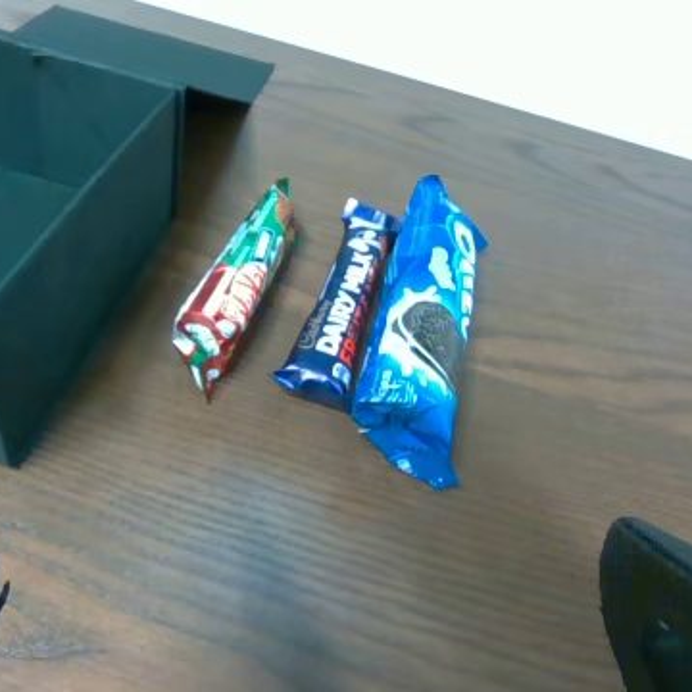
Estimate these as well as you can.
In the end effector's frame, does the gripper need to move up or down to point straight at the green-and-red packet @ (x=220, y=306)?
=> Move down.
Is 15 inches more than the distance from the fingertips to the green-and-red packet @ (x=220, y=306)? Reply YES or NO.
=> YES
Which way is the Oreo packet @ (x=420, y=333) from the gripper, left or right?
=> Right, that's it.
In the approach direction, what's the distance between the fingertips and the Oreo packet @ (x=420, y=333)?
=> It's 17.7 centimetres.
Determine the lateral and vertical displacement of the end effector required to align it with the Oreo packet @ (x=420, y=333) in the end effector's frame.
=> It's 5.6 centimetres to the right and 3.8 centimetres down.
